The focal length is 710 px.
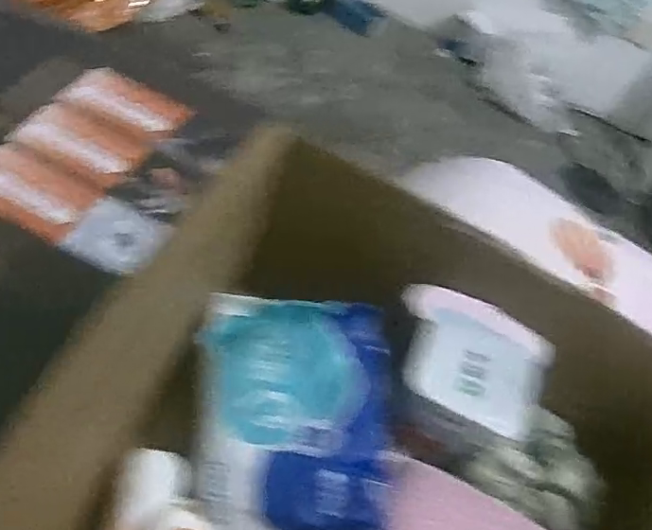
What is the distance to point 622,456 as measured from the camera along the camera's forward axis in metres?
0.376

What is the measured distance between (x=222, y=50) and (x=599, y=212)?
88.9cm

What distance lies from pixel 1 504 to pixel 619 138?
1.874 metres

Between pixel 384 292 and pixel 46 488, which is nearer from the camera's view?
pixel 46 488

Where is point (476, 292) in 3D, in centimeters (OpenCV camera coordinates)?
(7.7, 1.4, 35.8)

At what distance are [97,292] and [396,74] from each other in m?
1.267

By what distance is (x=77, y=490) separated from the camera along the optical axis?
26.4 centimetres

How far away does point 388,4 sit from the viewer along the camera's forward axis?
1.864 m

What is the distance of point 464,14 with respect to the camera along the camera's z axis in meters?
1.757

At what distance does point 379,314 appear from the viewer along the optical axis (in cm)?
38.5

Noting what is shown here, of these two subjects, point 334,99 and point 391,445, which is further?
point 334,99

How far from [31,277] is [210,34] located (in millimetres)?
1137

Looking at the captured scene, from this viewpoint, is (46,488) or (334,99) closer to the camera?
(46,488)

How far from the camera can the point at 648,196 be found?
1520 millimetres

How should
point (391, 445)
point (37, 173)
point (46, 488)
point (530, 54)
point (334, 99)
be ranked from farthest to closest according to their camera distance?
point (530, 54), point (334, 99), point (37, 173), point (391, 445), point (46, 488)

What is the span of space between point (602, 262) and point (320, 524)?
0.380 meters

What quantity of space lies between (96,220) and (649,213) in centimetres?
137.5

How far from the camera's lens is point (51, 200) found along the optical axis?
477 mm

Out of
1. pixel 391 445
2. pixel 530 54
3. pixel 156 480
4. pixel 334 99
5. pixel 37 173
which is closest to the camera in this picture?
pixel 156 480

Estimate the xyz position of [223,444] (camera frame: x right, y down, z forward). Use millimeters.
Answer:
(-45, 76, 298)

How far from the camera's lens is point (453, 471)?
1.126 ft

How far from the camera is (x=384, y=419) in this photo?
32.2 cm

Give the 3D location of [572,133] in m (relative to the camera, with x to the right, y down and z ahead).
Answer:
(0.610, -0.350, 1.702)
